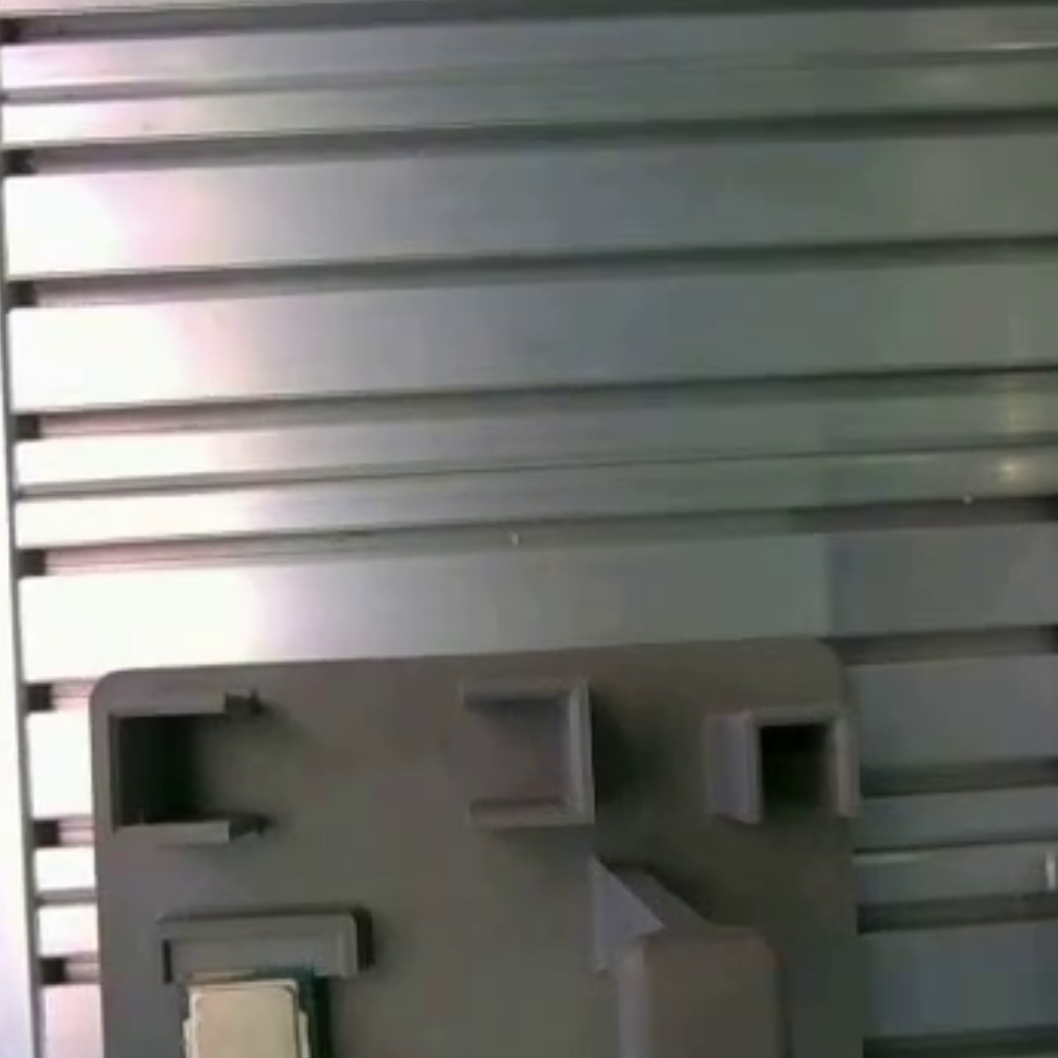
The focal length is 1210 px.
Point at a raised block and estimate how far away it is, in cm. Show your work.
Location: (696, 1016)
Edge pixels: (613, 992), (782, 972)
Span in the image = √((782 - 613)² + (992 - 972)²) = 170 px
Physical span ≈ 3.0 cm
Distance from the camera = focal length × physical span / span in the image = 1210 × 3.0 / 170 = 21.4 cm
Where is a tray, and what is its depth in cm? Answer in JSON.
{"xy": [464, 955], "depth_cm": 34.7}
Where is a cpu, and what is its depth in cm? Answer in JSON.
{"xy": [245, 1035], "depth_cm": 33.1}
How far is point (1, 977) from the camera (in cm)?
34.9
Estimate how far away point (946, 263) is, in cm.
36.4
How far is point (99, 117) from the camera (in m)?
0.357
